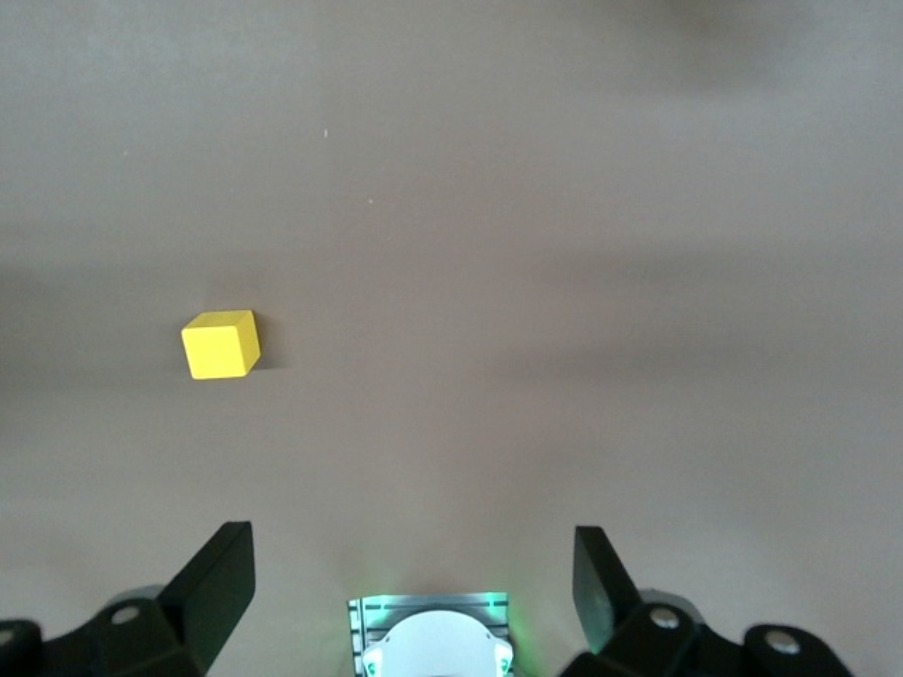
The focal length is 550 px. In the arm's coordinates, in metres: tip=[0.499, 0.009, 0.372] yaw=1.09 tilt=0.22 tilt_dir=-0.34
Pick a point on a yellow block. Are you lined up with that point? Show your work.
Yellow block: at (220, 339)
Going straight down, the gripper lands at: (425, 273)
Gap right in the picture ≈ -0.178 m
Gap up in the picture ≈ -0.041 m
Picture right, in the arm's axes = (cos(yaw), sin(yaw)) = (cos(1.09), sin(1.09)) = (0.462, 0.887)
Picture up, in the arm's axes = (-sin(yaw), cos(yaw)) = (-0.887, 0.462)
Move = gap right × picture right + gap up × picture up = -0.178 × (0.462, 0.887) + (-0.041) × (-0.887, 0.462) = (-0.046, -0.177) m
Target = tip + move = (0.499, 0.009) + (-0.046, -0.177) = (0.453, -0.168) m
Length of the move = √((-0.046)² + (-0.177)²) = 0.183 m
Lined up (within 0.02 m)? 0.183 ≥ 0.02, so no
